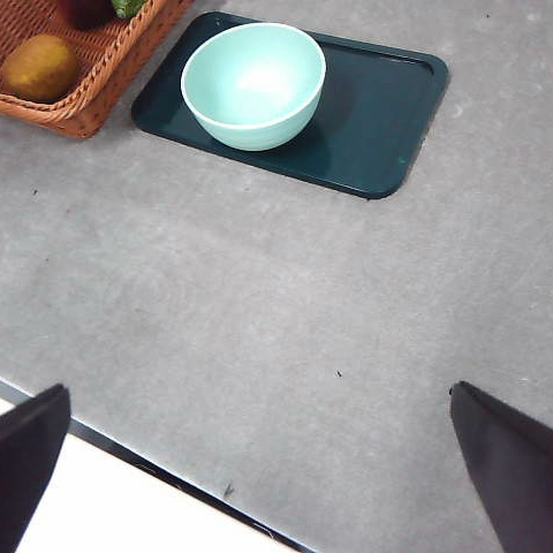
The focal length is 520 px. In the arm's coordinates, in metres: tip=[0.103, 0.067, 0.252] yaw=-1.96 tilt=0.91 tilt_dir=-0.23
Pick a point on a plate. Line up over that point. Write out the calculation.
Plate: at (378, 115)
Spot straight below the gripper: (333, 509)
Offset right in the image ≈ 0.060 m
Offset up in the image ≈ 0.317 m
Image right, in the arm's axes = (cos(yaw), sin(yaw)) = (cos(-1.96), sin(-1.96)) = (-0.379, -0.925)
Image up, in the arm's axes = (-sin(yaw), cos(yaw)) = (0.925, -0.379)
Move = offset right × image right + offset up × image up = 0.060 × (-0.379, -0.925) + 0.317 × (0.925, -0.379) = (0.270, -0.176) m
Goal = tip + move = (0.103, 0.067) + (0.270, -0.176) = (0.373, -0.109) m
Length of the move = √(0.270² + (-0.176)²) = 0.322 m
Already lined up (within 0.02 m)? 0.322 ≥ 0.02, so no
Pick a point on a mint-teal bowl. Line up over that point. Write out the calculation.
Mint-teal bowl: at (254, 83)
Spot straight below the gripper: (333, 509)
Offset right in the image ≈ -0.048 m
Offset up in the image ≈ 0.357 m
Image right, in the arm's axes = (cos(yaw), sin(yaw)) = (cos(-1.96), sin(-1.96)) = (-0.379, -0.925)
Image up, in the arm's axes = (-sin(yaw), cos(yaw)) = (0.925, -0.379)
Move = offset right × image right + offset up × image up = -0.048 × (-0.379, -0.925) + 0.357 × (0.925, -0.379) = (0.348, -0.091) m
Goal = tip + move = (0.103, 0.067) + (0.348, -0.091) = (0.451, -0.024) m
Length of the move = √(0.348² + (-0.091)²) = 0.360 m
Already lined up (within 0.02 m)? 0.360 ≥ 0.02, so no
